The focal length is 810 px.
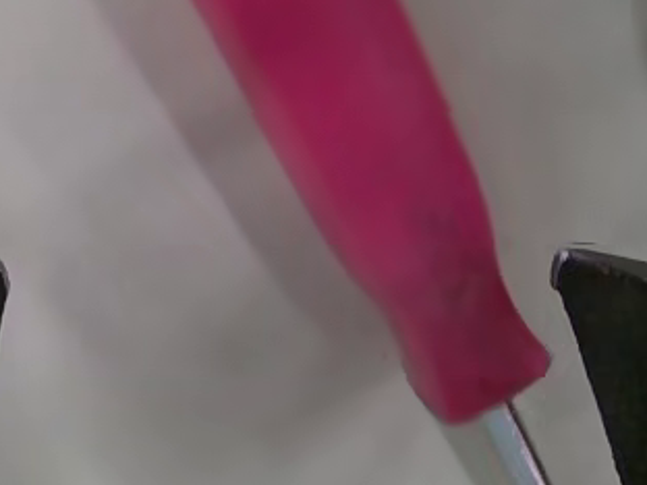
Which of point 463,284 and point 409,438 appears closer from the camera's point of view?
point 463,284

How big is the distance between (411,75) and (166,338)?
0.161 feet

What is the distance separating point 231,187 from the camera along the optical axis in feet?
0.350

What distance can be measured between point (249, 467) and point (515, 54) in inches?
2.74

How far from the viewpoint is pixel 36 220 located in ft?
0.332

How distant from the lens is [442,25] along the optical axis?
0.347 ft

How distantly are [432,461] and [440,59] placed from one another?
0.200 feet

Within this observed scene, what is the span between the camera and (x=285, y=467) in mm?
124

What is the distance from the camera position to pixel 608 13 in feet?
0.358

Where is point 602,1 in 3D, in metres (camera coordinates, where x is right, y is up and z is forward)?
(0.035, 0.031, 0.108)

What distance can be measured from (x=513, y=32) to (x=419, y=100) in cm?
2.2

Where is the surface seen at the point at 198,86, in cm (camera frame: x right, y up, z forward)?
(-1.6, 2.0, 10.1)

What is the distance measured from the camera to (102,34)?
9.5 cm

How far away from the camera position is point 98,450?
115 mm

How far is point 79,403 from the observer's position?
0.112 m

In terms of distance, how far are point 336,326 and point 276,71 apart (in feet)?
0.142

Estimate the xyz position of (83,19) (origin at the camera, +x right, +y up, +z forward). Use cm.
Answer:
(-2.9, 2.7, 9.4)

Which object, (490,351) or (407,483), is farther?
(407,483)

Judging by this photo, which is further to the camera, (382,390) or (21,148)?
(382,390)

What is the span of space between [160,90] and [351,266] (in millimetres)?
33

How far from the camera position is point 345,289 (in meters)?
0.116
